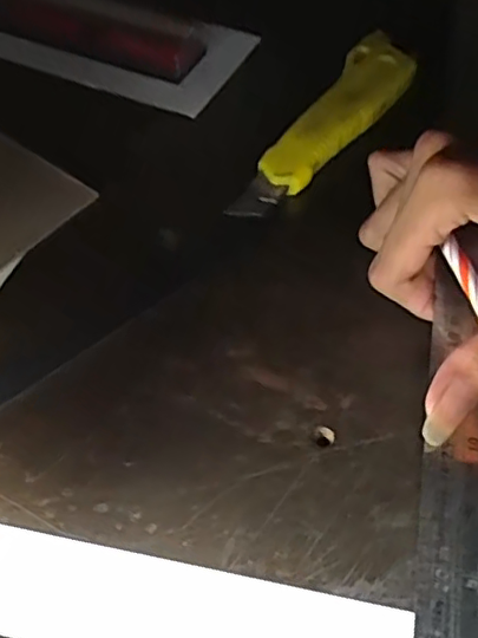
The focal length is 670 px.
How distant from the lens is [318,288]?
1.075 ft

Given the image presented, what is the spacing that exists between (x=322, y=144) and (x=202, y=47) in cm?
12.6

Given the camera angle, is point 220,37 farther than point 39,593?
Yes

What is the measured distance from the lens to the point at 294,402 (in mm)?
281

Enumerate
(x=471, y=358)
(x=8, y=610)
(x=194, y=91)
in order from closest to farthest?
(x=8, y=610) < (x=471, y=358) < (x=194, y=91)

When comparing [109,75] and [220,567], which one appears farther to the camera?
[109,75]

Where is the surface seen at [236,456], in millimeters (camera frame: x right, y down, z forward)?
(-1, 55, 265)

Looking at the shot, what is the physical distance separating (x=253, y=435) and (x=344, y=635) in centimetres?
8.3

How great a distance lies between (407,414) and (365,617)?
86mm

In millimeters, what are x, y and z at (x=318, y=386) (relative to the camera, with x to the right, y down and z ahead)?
(34, 29, 287)

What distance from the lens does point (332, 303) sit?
32.0 cm

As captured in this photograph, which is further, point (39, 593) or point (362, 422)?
point (362, 422)

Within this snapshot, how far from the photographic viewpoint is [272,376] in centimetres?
29.1

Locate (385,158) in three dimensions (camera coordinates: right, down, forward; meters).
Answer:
(0.068, -0.074, 0.325)

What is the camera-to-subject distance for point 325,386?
0.941 feet

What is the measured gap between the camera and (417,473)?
0.262 meters

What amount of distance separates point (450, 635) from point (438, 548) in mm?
30

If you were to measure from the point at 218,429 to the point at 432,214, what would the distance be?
11.9cm

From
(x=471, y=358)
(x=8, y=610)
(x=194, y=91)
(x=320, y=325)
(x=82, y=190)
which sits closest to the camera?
(x=8, y=610)

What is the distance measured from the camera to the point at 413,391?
0.284m

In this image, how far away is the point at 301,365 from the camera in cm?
29.5

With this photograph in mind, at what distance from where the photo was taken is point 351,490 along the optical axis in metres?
0.257
